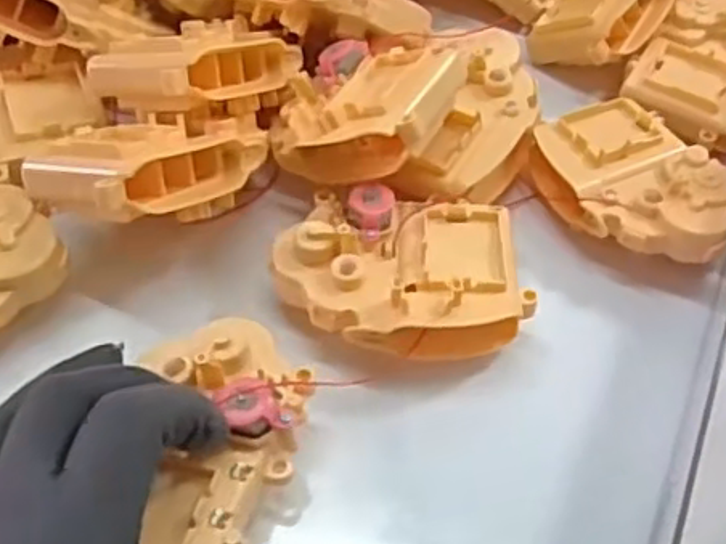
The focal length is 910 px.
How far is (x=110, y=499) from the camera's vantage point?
0.897ft

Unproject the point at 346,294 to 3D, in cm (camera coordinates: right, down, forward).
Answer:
(-0.5, 0.8, 36.1)

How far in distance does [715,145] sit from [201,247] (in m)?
0.247

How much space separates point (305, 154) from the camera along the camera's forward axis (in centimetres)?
40.1

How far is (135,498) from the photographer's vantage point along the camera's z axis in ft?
0.912

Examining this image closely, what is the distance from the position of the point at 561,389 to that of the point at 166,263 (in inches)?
6.92

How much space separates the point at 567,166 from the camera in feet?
1.304

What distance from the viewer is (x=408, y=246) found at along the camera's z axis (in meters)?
0.374

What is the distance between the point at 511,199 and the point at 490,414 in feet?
0.371

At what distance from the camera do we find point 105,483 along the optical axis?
27.3 centimetres

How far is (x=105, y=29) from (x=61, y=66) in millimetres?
26

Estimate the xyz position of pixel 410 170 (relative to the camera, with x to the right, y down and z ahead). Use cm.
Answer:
(2.2, -4.5, 39.8)

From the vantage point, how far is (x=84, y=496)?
0.271 metres

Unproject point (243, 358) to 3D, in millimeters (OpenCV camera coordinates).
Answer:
(-40, 30, 341)

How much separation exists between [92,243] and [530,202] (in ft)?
0.635

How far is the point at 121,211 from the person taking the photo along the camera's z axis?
1.154ft

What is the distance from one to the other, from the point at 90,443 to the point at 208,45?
18.7cm

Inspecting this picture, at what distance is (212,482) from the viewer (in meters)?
0.312
